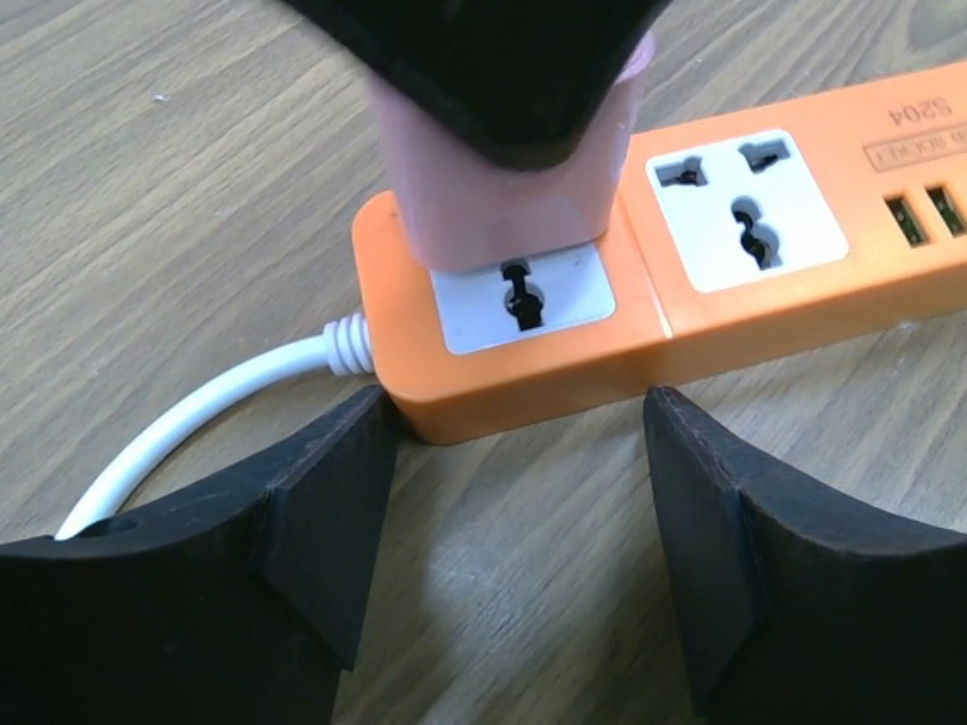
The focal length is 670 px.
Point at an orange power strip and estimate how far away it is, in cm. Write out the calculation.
Pixel: (801, 223)
Edges: (700, 121), (755, 362)
Size in the image = sqrt((755 - 700)^2 + (362 - 121)^2) = 247 px
Physical size: about 5.5 cm
Depth = focal length * physical size / size in the image = 670 * 5.5 / 247 = 14.9 cm
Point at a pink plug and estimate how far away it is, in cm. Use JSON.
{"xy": [470, 213], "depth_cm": 11.2}
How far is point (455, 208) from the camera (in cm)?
10.9
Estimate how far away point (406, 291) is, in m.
0.132
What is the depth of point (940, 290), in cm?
14.6
